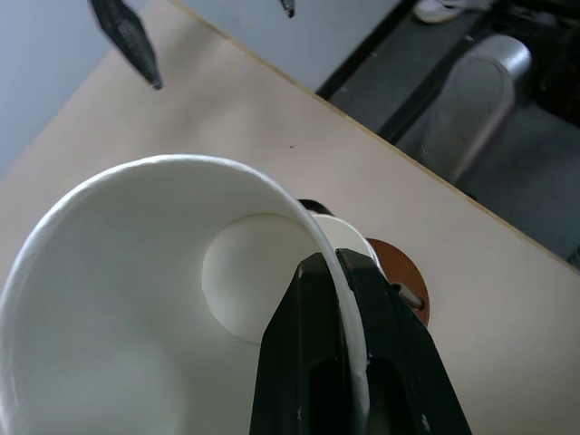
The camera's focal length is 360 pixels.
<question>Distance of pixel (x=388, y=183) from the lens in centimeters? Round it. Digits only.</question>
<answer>29</answer>
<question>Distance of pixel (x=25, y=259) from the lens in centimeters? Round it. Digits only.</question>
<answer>7</answer>
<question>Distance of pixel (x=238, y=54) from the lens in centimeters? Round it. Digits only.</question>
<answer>39</answer>
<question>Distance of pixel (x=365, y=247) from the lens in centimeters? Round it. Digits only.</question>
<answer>16</answer>
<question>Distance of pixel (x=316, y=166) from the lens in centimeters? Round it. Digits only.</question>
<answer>32</answer>
